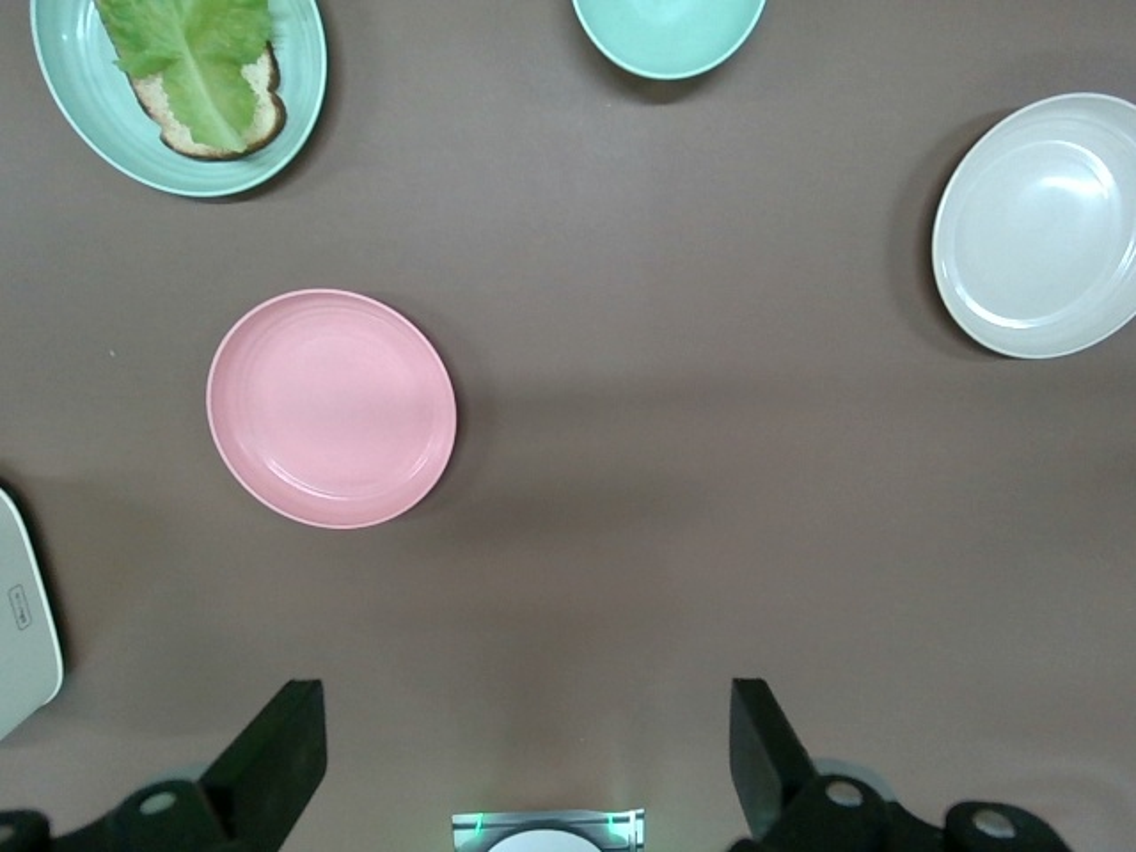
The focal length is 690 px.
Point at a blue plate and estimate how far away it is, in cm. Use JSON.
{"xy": [664, 39], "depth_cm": 49.3}
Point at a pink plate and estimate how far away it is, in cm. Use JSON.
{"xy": [332, 412], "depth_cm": 57.1}
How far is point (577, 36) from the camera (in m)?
0.50
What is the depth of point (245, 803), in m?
0.12
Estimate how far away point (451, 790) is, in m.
0.68
